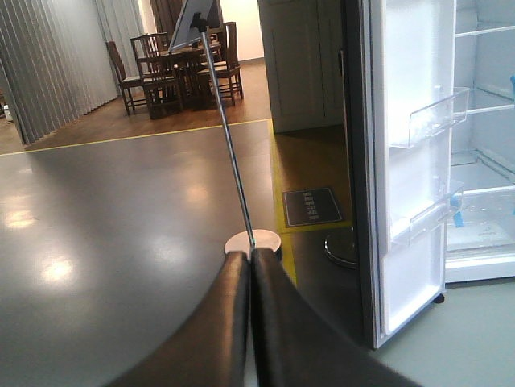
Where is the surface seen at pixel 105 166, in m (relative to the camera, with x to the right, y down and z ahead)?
(-1.278, -0.094, 3.567)

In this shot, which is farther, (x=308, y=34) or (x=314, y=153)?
(x=308, y=34)

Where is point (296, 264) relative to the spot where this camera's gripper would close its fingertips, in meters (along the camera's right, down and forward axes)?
(0.204, 0.355, 1.609)

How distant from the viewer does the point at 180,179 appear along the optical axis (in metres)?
2.935

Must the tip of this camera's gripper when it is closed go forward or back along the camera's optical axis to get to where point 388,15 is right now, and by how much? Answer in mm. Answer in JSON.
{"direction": "forward", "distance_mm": 762}

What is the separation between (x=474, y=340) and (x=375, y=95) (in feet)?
2.763

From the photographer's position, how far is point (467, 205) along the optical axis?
4.491 feet

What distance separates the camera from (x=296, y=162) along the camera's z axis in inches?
115.59

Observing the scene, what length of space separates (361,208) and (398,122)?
242mm

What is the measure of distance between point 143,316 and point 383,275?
960 millimetres

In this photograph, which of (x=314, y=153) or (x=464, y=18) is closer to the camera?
(x=464, y=18)

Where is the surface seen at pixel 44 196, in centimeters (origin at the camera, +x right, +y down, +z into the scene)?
(-155.5, 15.2, 304.0)

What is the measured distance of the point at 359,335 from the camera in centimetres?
129.9

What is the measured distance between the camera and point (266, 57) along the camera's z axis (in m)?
3.557

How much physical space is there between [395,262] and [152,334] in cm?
91.1

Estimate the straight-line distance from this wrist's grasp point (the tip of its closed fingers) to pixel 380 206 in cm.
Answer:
94.7

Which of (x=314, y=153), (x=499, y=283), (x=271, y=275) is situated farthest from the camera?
(x=314, y=153)

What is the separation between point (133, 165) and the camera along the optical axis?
11.326 feet

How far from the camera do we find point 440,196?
3.879ft

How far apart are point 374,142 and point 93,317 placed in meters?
1.312

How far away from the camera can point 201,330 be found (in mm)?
75

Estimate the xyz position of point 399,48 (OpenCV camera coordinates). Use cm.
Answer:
(35.4, -29.9, 94.0)

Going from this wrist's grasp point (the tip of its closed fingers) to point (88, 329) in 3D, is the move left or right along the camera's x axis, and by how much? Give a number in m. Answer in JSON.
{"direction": "left", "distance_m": 0.620}

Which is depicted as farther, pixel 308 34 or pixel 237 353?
pixel 308 34

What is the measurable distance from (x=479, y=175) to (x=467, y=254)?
37.2 centimetres

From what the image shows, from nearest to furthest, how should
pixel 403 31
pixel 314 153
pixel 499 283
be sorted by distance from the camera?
pixel 403 31, pixel 499 283, pixel 314 153

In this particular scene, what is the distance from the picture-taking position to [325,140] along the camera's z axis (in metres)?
3.322
